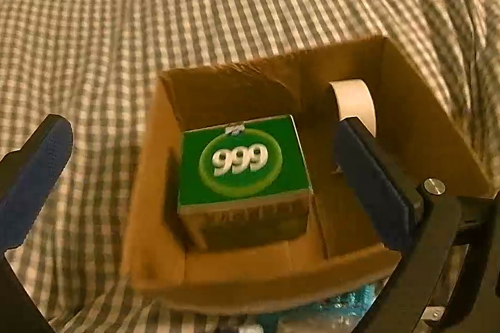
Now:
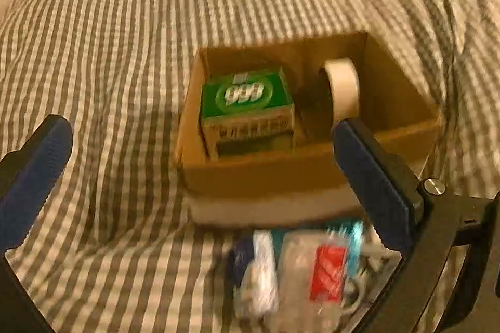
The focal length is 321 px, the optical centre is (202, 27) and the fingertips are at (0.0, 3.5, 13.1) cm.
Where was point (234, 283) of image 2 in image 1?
out of view
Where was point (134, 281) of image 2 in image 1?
out of view
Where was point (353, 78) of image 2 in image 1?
[368, 102]
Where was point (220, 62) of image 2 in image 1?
[195, 85]
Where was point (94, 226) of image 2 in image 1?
[58, 292]
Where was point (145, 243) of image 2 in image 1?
[116, 317]
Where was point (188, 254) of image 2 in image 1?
out of view
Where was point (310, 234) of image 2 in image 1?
[314, 326]
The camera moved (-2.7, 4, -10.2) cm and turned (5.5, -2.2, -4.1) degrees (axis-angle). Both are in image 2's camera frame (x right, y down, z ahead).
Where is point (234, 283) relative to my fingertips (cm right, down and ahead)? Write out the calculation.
In image 1: out of view, so can't triangulate
Depth ≈ 20.4 cm
Right of the camera ≈ 2.6 cm
Down from the camera ≈ 21.4 cm
From the fingertips = (right, down, depth) - fingertips = (2.6, 21.4, 20.4) - (0.0, 3.5, 13.1) = (2.6, 17.9, 7.3) cm
Between the fingers? no
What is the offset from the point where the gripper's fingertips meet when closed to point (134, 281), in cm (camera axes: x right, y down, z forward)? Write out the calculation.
In image 1: out of view, so can't triangulate
Depth ≈ 20.2 cm
Right of the camera ≈ -5.7 cm
Down from the camera ≈ 21.4 cm
From the fingertips = (right, down, depth) - fingertips = (-5.7, 21.4, 20.2) - (0.0, 3.5, 13.1) = (-5.7, 17.9, 7.1) cm
Between the fingers? no
